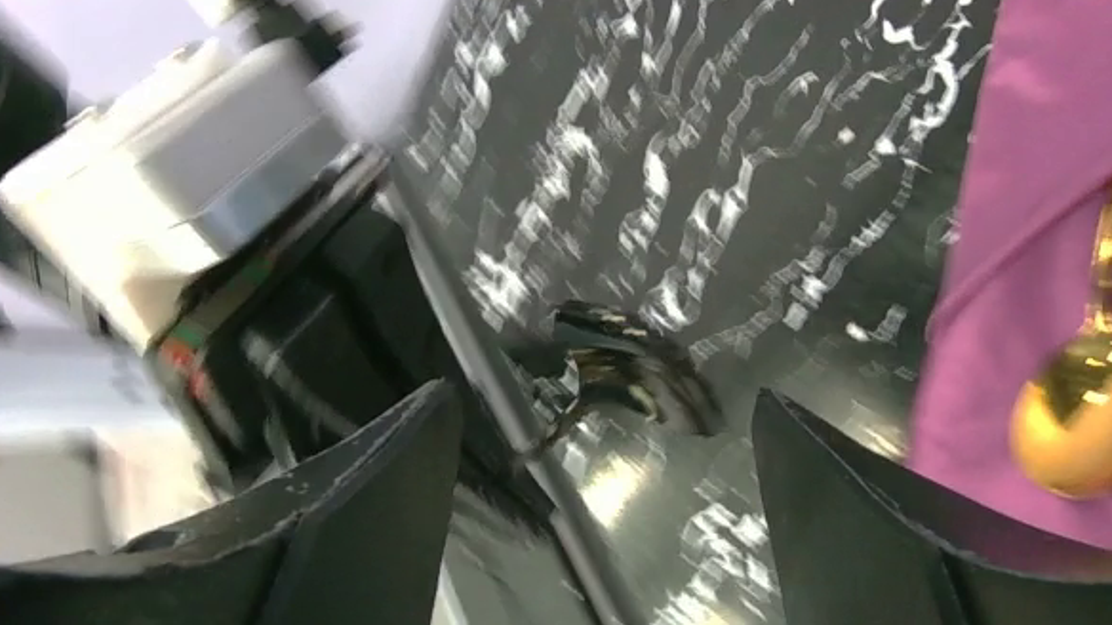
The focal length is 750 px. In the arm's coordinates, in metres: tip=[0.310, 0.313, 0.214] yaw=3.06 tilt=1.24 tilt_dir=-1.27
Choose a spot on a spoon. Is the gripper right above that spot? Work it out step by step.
Spoon: at (1084, 418)
Spot straight below the gripper: (973, 421)
Error right in the image: about 0.038 m
Error up in the image: about -0.001 m
Image right, in the arm's axes = (cos(yaw), sin(yaw)) = (cos(3.06), sin(3.06)) = (-0.997, 0.082)
Image up, in the arm's axes = (-sin(yaw), cos(yaw)) = (-0.082, -0.997)
Move = error right * image right + error up * image up = 0.038 * (-0.997, 0.082) + (-0.001) * (-0.082, -0.997) = (-0.038, 0.004) m
New position = tip + move = (0.310, 0.313) + (-0.038, 0.004) = (0.272, 0.317) m
Length of the move = sqrt((-0.038)^2 + 0.004^2) = 0.038 m
Lined up (within 0.02 m)? 0.038 >= 0.02, so no
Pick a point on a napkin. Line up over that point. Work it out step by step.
Napkin: at (1097, 71)
Spot straight below the gripper: (973, 421)
Error right in the image: about 0.056 m
Error up in the image: about 0.113 m
Image right, in the arm's axes = (cos(yaw), sin(yaw)) = (cos(3.06), sin(3.06)) = (-0.997, 0.082)
Image up, in the arm's axes = (-sin(yaw), cos(yaw)) = (-0.082, -0.997)
Move = error right * image right + error up * image up = 0.056 * (-0.997, 0.082) + 0.113 * (-0.082, -0.997) = (-0.065, -0.108) m
New position = tip + move = (0.310, 0.313) + (-0.065, -0.108) = (0.245, 0.205) m
Length of the move = sqrt((-0.065)^2 + (-0.108)^2) = 0.126 m
Already lined up (within 0.02 m)? 0.126 >= 0.02, so no
